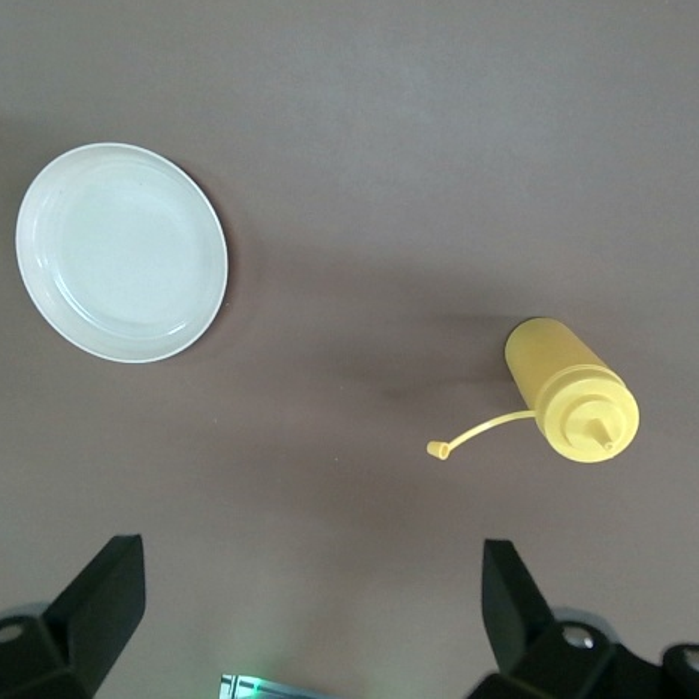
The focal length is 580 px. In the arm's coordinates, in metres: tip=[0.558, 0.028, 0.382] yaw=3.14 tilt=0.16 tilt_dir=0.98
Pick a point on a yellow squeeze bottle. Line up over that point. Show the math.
Yellow squeeze bottle: at (583, 408)
Where the gripper would land: (377, 304)
Error right in the picture ≈ 0.140 m
Error up in the picture ≈ -0.037 m
Picture right, in the arm's axes = (cos(yaw), sin(yaw)) = (cos(3.14), sin(3.14)) = (-1.000, 0.002)
Picture up, in the arm's axes = (-sin(yaw), cos(yaw)) = (-0.002, -1.000)
Move = error right × picture right + error up × picture up = 0.140 × (-1.000, 0.002) + (-0.037) × (-0.002, -1.000) = (-0.140, 0.037) m
New position = tip + move = (0.558, 0.028) + (-0.140, 0.037) = (0.418, 0.065) m
Distance to move = √((-0.140)² + 0.037²) = 0.145 m
Lined up already (within 0.02 m)? 0.145 ≥ 0.02, so no
